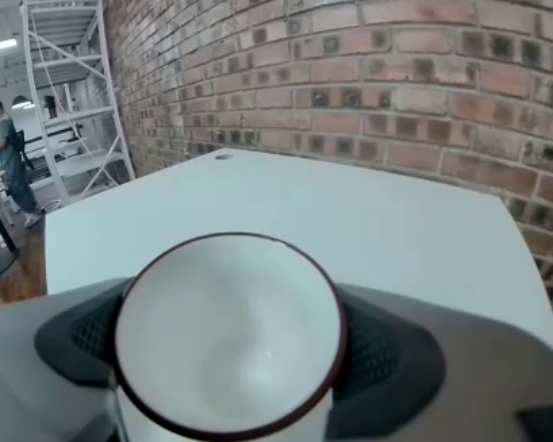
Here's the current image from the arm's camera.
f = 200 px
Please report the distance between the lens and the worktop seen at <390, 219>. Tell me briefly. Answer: Estimated at 317mm.
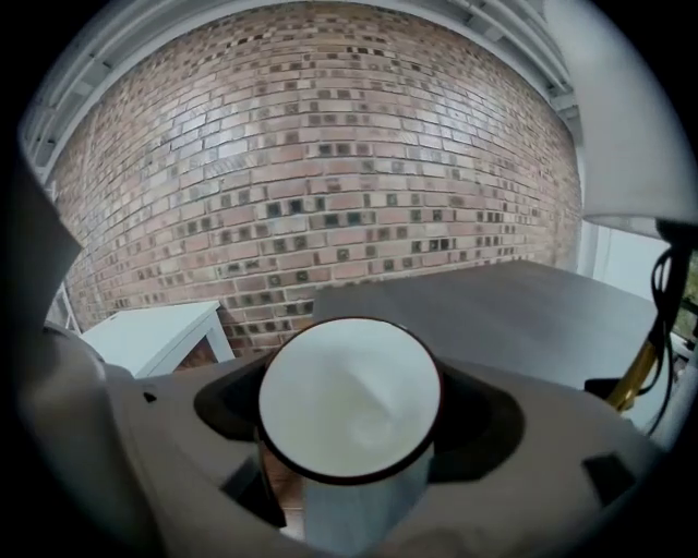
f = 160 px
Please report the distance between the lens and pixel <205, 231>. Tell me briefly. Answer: Estimated at 464mm.
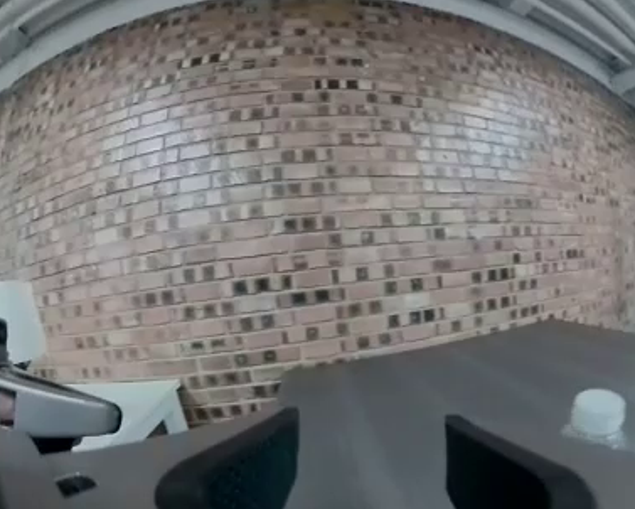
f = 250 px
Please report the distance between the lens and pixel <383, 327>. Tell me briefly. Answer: Estimated at 830mm.
